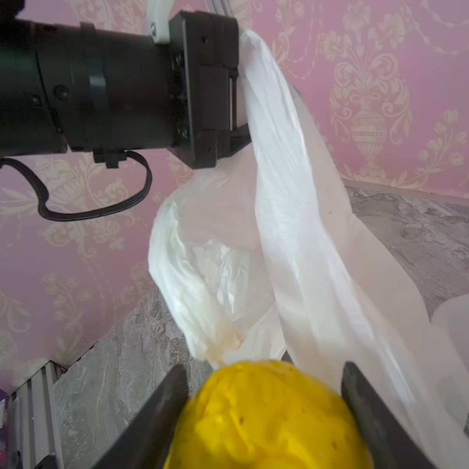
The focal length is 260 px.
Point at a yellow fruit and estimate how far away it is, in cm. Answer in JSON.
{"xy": [263, 416], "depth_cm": 7.0}
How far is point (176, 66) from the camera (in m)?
0.132
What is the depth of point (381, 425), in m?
0.066
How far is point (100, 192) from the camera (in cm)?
55.4
